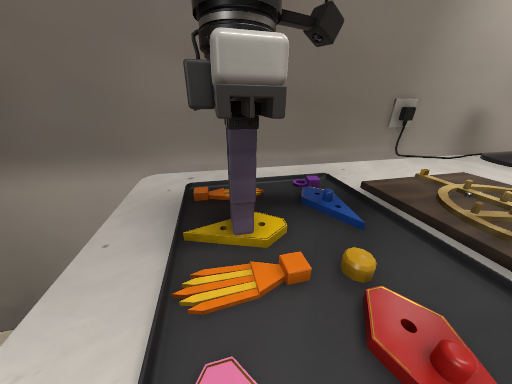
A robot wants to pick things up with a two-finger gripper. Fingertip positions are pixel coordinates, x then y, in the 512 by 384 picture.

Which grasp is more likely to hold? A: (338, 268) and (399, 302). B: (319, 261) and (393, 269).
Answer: B

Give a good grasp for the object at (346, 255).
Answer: [[330, 257], [387, 280]]

